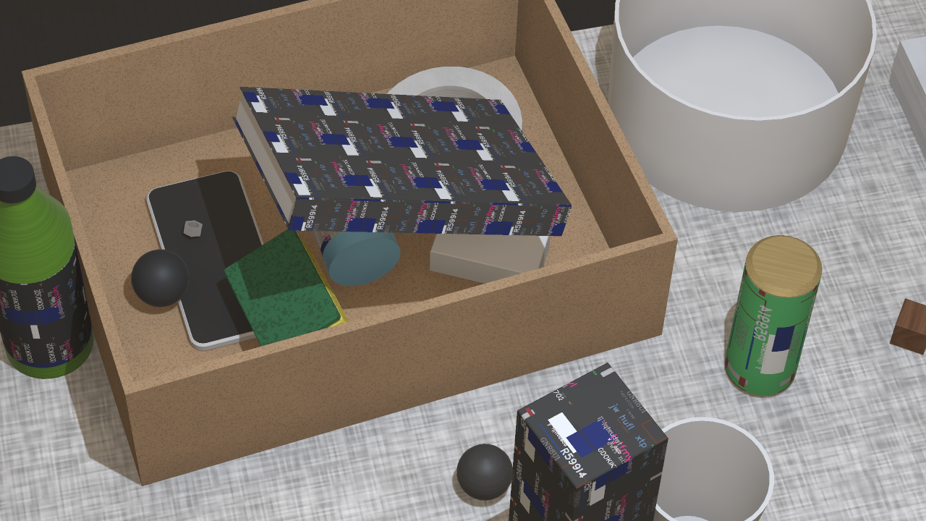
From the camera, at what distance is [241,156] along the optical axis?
1.760m

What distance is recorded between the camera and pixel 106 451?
5.256 ft

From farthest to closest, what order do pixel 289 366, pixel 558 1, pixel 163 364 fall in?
pixel 558 1 > pixel 163 364 > pixel 289 366

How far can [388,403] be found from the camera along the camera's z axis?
5.293 feet

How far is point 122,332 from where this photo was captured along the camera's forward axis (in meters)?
1.659

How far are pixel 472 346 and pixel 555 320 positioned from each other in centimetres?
6.3

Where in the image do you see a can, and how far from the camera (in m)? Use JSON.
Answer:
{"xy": [772, 314], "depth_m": 1.554}

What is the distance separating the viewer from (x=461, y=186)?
5.075 feet

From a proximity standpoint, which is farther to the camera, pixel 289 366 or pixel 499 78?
pixel 499 78

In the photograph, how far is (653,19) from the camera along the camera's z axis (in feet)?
5.956

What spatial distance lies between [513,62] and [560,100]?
0.332 feet

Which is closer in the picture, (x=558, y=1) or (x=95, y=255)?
(x=95, y=255)

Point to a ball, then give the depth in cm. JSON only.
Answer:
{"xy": [160, 278], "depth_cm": 163.6}

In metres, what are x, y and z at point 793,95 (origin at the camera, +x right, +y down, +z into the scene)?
(0.267, -0.134, 1.809)

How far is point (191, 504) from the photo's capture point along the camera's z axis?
1578 mm

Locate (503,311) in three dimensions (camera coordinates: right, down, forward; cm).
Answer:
(2.9, 3.6, 157.1)

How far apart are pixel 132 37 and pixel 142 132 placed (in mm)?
1326

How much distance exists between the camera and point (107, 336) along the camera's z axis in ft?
4.974

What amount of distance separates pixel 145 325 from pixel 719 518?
447 millimetres
